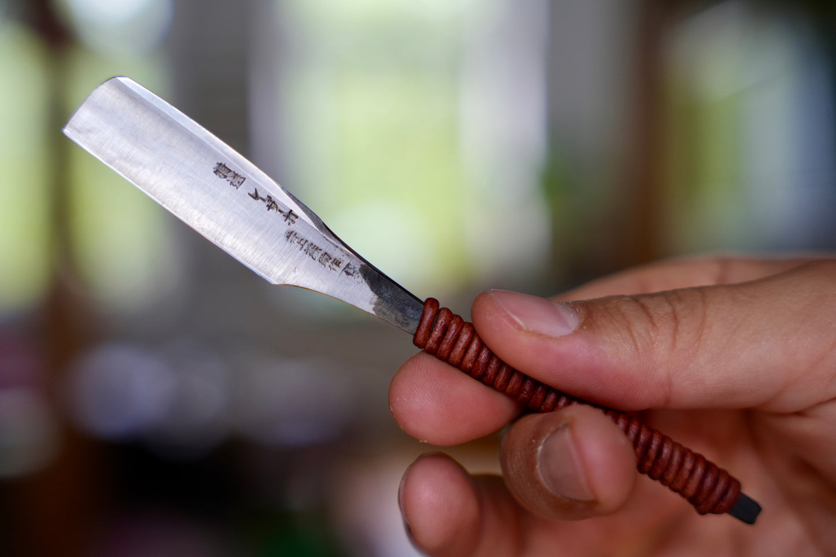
The spot at column 479, row 340 lies at roughly 11.7 centimeters from the camera.
Taking depth into account, the steel blade at pixel column 229, row 200 and the red leather thread wrapping at pixel column 546, row 398 are 7.2 centimeters apart.
The camera's distance to the red leather thread wrapping at pixel column 546, row 398 comes out to 12.2 centimeters.
The distance from the camera to the spot at column 825, row 397 is 11.9 centimeters.
The depth of the steel blade at pixel column 229, row 200 is 10.9 centimeters.
The picture puts the spot at column 833, row 415 at a depth of 12.1 centimeters.
